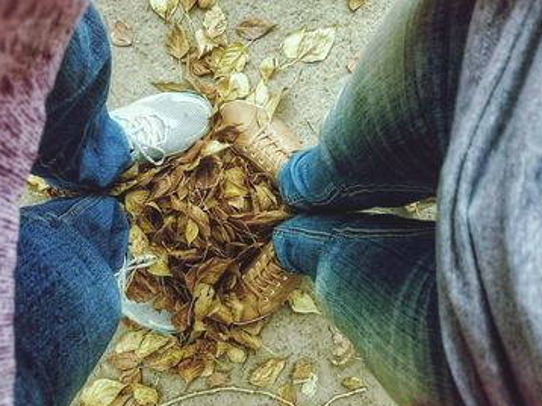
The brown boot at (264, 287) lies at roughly 170 cm from the camera.
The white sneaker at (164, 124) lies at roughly 171 cm from the camera.
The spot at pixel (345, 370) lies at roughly 176 cm from the camera.
